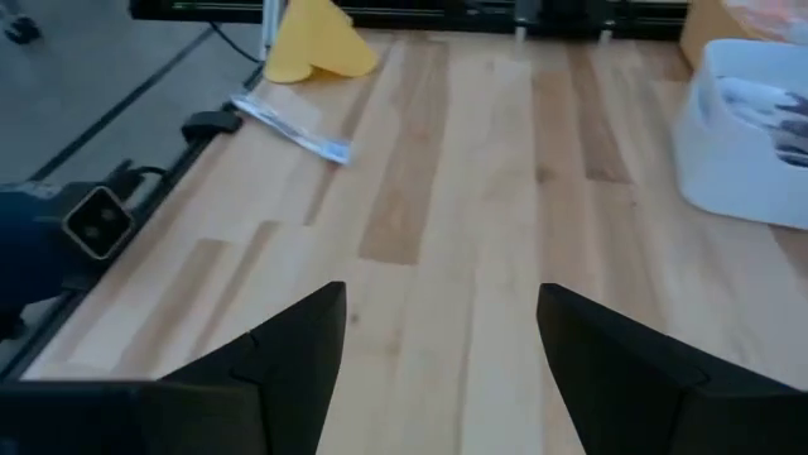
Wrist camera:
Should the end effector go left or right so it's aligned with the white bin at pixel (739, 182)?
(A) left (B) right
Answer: (B) right
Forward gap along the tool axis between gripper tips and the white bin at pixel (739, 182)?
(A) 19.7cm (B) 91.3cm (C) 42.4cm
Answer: (A) 19.7cm
